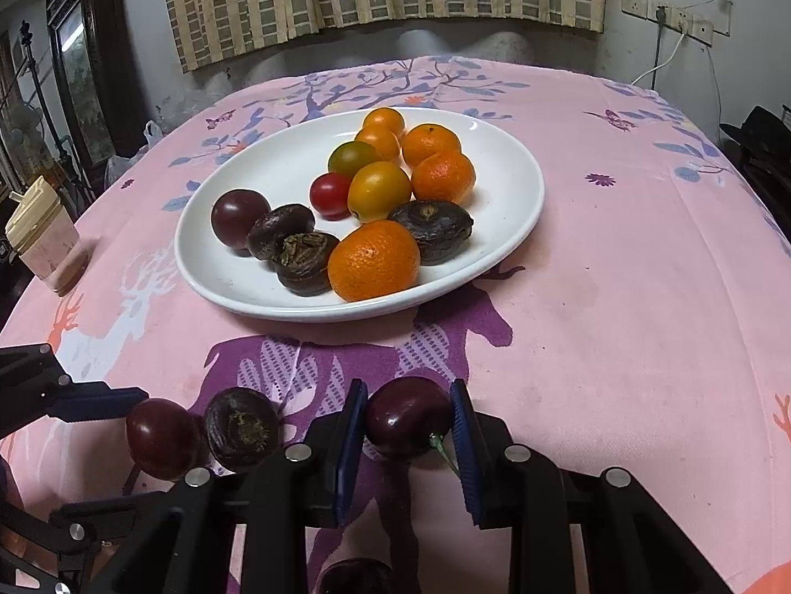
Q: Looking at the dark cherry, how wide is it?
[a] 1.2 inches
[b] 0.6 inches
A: a
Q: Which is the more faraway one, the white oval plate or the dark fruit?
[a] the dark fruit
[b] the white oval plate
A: b
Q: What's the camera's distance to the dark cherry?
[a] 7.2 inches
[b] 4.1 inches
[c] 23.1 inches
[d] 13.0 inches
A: b
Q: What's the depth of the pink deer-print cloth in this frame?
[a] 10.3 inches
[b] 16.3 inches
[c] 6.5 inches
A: c
